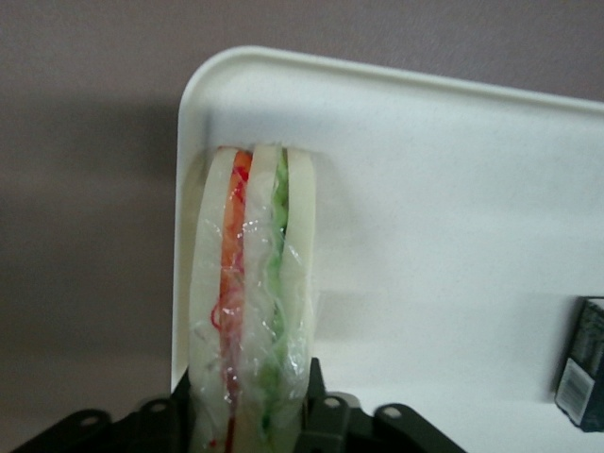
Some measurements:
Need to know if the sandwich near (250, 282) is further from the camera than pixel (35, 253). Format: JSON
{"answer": false}
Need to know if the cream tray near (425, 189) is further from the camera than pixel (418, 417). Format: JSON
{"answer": true}
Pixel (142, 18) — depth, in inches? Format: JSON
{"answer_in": 6.4}
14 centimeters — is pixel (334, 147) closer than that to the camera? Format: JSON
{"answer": false}
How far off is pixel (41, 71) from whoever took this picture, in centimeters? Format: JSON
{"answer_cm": 16.9}
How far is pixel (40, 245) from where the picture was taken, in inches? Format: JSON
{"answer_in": 7.6}
